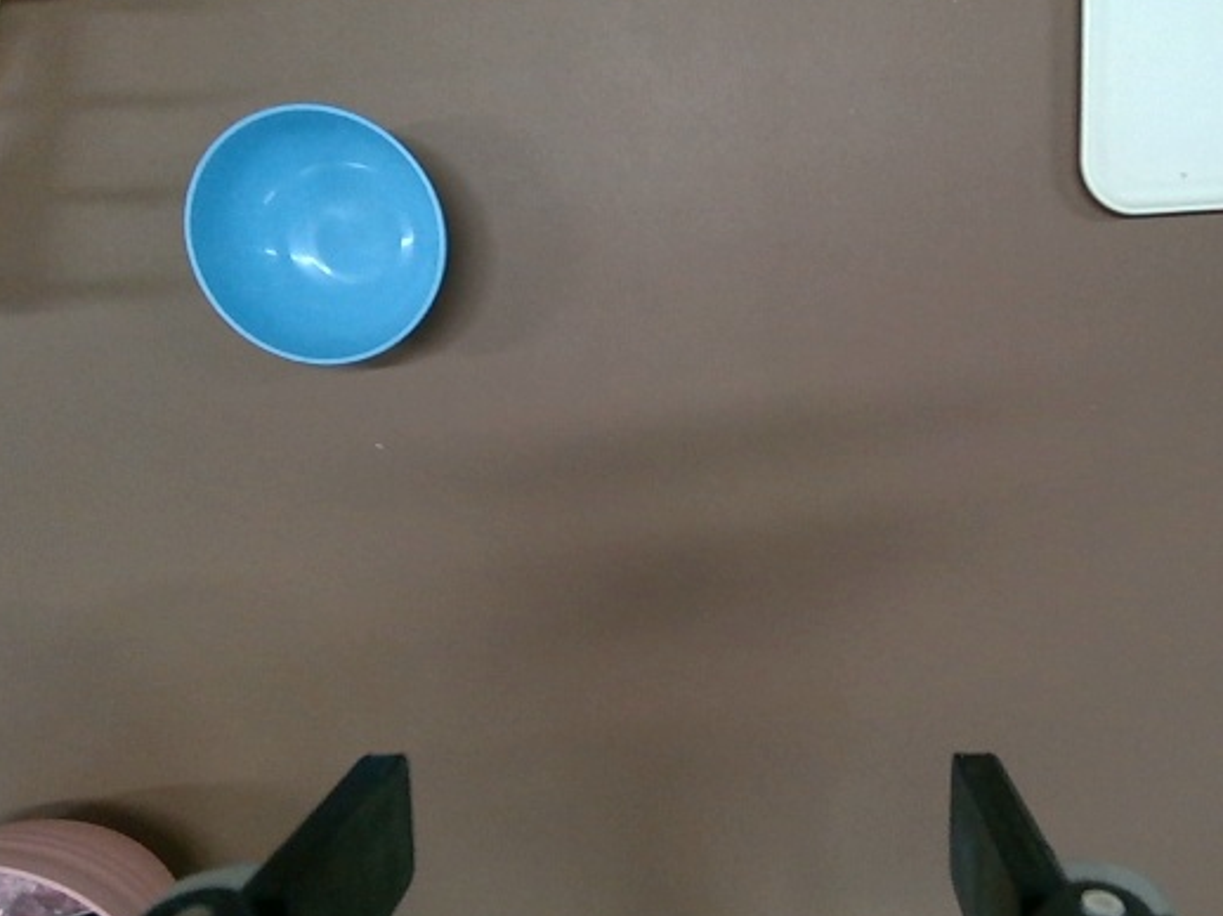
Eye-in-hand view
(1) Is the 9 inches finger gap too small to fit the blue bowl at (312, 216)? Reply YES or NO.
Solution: NO
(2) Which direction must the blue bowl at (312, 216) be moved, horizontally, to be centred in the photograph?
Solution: Right
